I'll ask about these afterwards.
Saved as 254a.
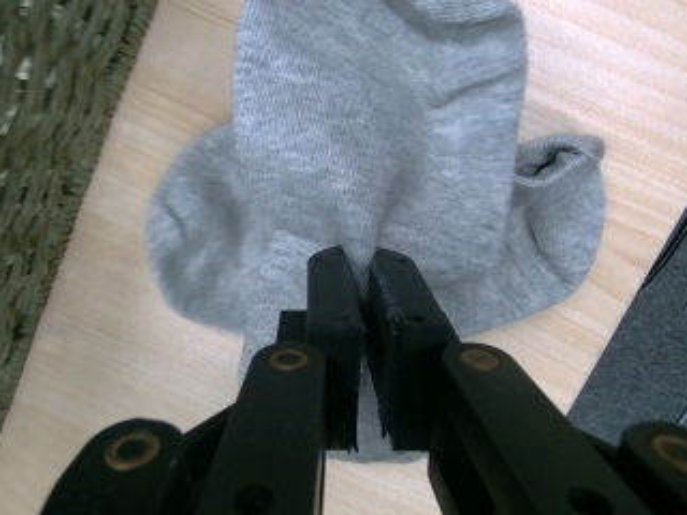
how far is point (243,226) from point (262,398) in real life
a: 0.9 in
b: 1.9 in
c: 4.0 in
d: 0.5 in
c
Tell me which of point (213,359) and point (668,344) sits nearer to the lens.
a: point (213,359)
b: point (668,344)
a
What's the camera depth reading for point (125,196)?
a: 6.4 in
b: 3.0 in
a
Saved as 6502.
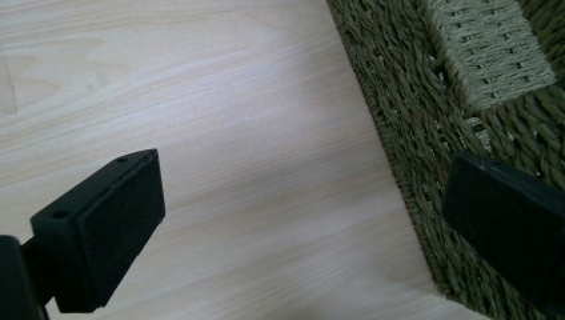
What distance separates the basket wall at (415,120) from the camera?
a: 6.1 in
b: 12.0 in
a
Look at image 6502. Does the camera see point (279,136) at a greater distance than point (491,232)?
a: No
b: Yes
b
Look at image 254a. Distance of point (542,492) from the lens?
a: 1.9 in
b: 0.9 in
a
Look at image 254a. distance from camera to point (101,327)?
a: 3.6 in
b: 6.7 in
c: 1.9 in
b
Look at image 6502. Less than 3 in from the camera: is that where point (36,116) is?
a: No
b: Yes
a
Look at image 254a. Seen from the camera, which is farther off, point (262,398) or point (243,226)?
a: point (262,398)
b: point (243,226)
b
